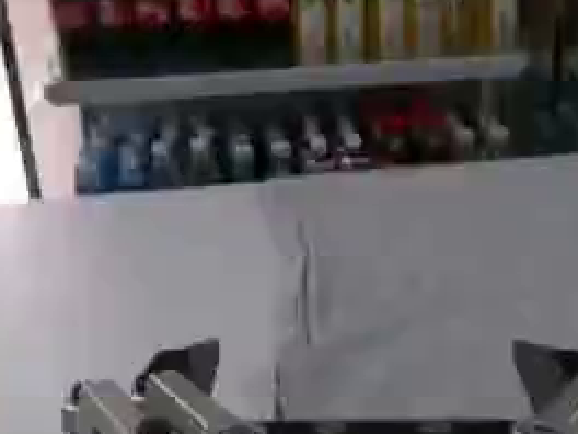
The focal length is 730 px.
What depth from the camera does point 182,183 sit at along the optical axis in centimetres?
140.4

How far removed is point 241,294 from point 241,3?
0.94 m

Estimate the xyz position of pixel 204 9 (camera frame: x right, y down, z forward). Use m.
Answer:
(-0.148, -0.367, 1.273)

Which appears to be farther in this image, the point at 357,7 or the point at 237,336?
the point at 357,7

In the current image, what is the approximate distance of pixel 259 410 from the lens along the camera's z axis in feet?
1.11

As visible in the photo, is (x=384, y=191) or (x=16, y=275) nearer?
(x=16, y=275)

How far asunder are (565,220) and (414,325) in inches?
6.97

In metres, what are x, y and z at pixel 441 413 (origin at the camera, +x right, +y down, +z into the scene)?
(0.069, 0.088, 0.326)

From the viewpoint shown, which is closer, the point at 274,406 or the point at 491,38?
the point at 274,406

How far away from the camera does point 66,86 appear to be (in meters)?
1.29

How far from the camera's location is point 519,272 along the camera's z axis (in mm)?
439

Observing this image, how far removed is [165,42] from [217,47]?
0.310 ft

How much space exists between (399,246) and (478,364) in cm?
13.6

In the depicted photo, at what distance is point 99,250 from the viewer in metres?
0.51

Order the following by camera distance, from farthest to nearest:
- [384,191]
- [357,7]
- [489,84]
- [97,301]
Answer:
[489,84] → [357,7] → [384,191] → [97,301]

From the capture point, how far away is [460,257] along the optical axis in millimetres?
461

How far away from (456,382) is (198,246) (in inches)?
8.58

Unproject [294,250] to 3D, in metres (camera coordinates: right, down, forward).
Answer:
(0.004, 0.022, 0.486)

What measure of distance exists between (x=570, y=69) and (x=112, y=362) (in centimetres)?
109.0

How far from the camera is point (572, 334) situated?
0.38 metres

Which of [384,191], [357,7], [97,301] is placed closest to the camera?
[97,301]

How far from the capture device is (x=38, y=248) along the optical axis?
0.51 m

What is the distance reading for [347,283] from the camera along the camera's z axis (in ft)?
1.45
